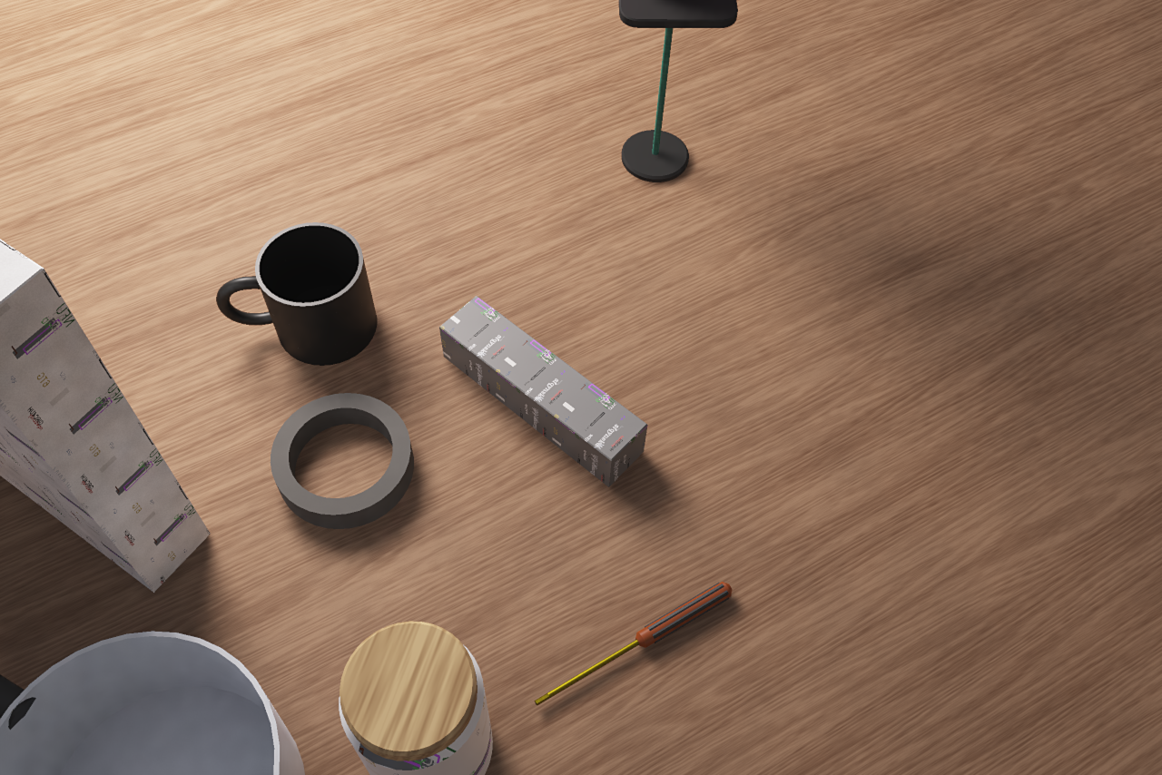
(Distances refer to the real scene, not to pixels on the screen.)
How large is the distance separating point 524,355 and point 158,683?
1.116 feet

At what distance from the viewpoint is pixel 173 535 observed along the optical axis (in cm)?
75.3

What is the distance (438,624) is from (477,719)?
0.155 m

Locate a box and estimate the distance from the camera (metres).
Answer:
(544, 390), 0.815 metres

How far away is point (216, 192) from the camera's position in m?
0.968

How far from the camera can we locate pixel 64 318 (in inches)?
22.08

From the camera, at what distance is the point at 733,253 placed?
0.944 metres

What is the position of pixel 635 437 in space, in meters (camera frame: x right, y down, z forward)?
(0.040, 0.037, 0.799)

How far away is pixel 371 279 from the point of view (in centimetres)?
92.0

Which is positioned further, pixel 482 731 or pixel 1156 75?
pixel 1156 75

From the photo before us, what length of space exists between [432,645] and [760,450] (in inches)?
13.02

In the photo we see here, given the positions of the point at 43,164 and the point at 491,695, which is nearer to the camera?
the point at 491,695

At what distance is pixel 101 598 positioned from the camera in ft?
2.512

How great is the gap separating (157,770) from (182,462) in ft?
0.747

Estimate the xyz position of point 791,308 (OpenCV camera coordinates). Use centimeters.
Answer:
(17.6, -6.6, 91.4)

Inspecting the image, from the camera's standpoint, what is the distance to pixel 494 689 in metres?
0.738

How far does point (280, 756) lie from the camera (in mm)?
623

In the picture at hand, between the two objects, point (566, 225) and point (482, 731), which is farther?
point (566, 225)
